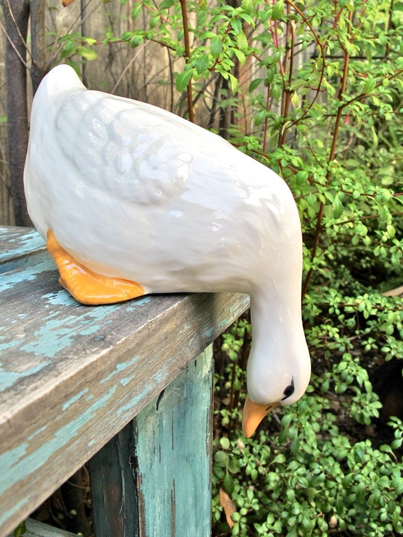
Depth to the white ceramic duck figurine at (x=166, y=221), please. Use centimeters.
approx. 43.2 cm

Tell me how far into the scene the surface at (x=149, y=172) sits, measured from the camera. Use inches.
approx. 17.0 in

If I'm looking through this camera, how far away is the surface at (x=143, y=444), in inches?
approx. 19.2 in

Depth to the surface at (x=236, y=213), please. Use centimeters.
approx. 43.2 cm

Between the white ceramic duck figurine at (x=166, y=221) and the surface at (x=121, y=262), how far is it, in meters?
approx. 0.042 m

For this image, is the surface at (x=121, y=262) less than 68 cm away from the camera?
yes

